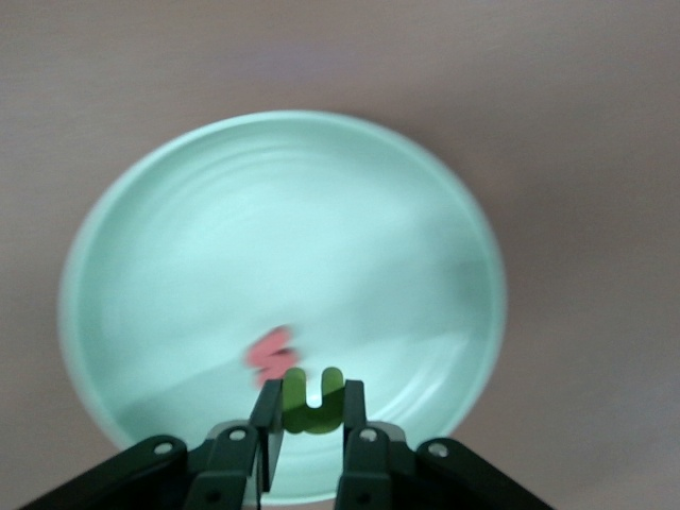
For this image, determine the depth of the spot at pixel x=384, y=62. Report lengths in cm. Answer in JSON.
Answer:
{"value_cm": 18.5}
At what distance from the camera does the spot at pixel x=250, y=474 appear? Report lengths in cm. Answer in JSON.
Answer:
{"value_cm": 10.2}
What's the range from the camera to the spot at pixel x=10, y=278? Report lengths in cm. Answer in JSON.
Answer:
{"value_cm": 19.3}
